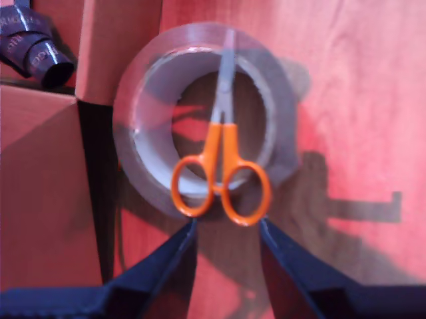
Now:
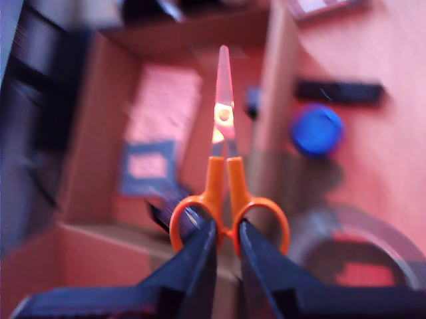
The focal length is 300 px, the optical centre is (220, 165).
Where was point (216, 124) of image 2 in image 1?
moved
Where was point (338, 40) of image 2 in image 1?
out of view
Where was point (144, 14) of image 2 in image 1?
out of view
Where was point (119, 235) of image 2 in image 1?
out of view
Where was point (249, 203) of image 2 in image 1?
moved
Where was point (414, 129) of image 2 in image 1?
out of view
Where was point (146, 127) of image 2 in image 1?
out of view
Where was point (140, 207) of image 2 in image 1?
out of view
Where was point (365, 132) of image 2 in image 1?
out of view
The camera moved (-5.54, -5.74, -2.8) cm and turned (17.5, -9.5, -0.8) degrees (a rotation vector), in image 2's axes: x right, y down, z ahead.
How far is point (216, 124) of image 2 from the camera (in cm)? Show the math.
In image 1: it moved, so can't triangulate
Depth ≈ 13.1 cm
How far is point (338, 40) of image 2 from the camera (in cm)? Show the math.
In image 1: out of view, so can't triangulate
Depth ≈ 26.5 cm
